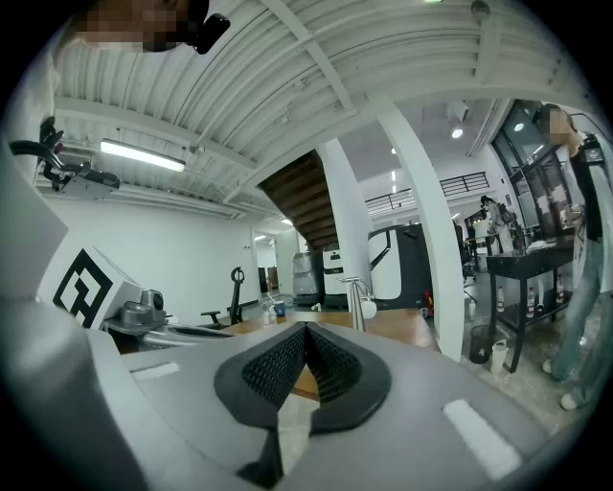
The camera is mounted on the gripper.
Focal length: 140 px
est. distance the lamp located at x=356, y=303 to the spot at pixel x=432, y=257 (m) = 0.99
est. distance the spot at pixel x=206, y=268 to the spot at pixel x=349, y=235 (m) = 2.83
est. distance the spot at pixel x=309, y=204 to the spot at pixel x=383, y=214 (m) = 3.87
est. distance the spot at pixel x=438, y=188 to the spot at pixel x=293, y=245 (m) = 3.24
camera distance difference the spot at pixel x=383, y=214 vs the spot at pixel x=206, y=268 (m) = 2.54
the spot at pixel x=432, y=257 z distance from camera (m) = 0.91
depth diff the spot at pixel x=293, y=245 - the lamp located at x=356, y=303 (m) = 3.38
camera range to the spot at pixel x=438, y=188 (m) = 0.84
